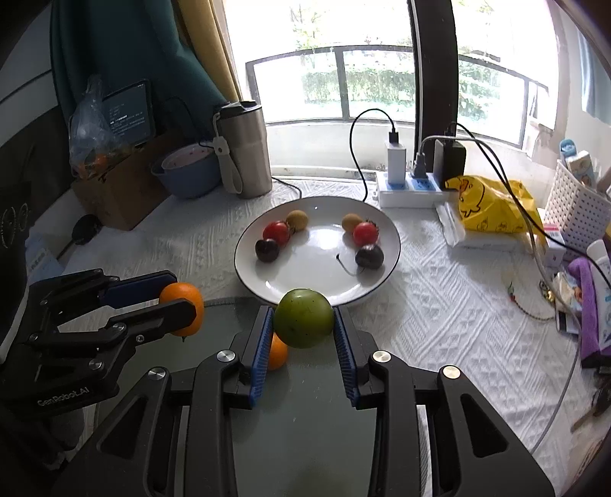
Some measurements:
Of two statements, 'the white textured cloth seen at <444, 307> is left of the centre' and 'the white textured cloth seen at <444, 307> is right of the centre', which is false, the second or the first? the first
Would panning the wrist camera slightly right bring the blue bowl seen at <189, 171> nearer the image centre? no
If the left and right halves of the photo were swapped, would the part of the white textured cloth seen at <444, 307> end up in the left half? yes
